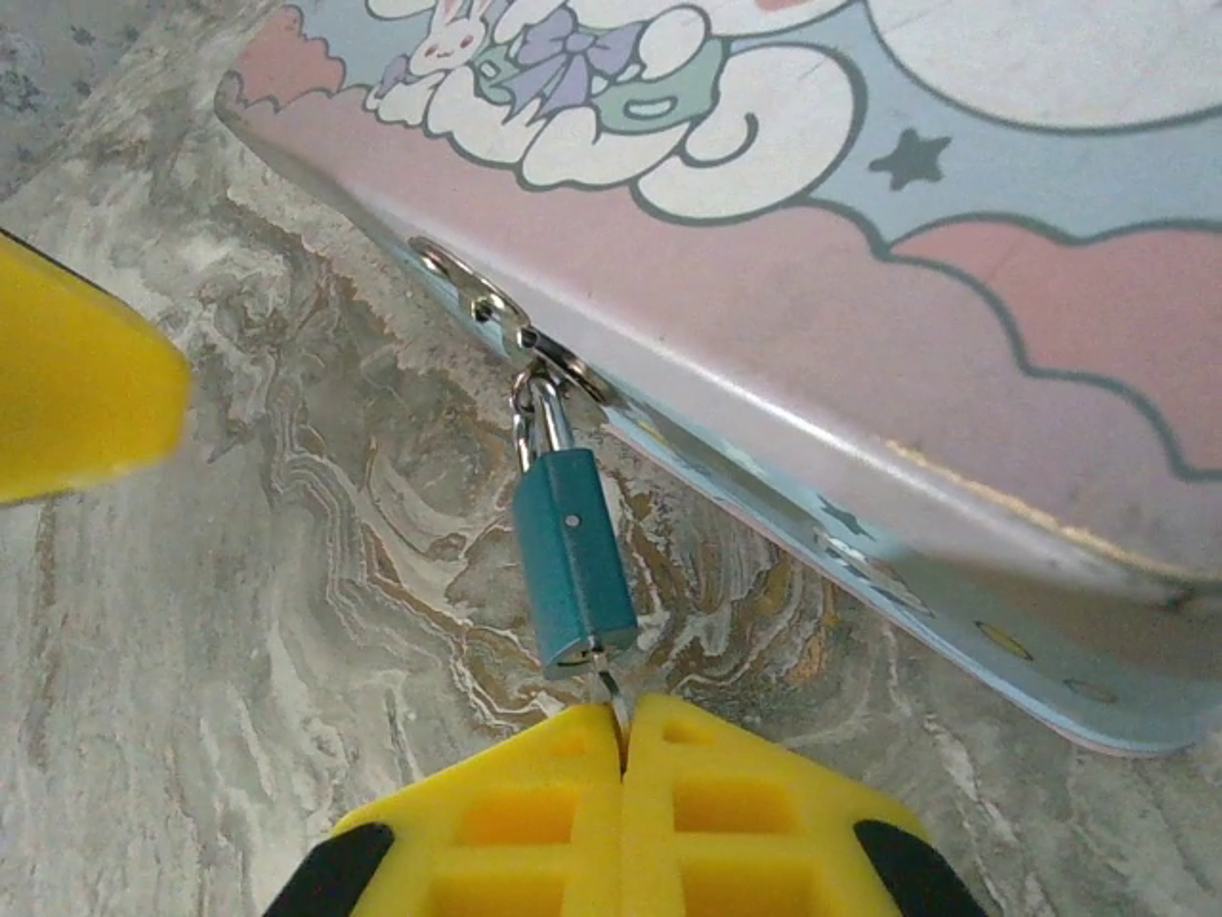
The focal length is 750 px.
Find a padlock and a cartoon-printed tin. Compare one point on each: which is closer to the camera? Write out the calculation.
Padlock: at (583, 616), depth ≈ 8.6 cm
Cartoon-printed tin: at (881, 256), depth ≈ 5.5 cm
Comparison: 5.5 < 8.6
Closer: cartoon-printed tin
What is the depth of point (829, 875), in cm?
5.7
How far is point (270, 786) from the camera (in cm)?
15.5
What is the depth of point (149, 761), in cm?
17.5
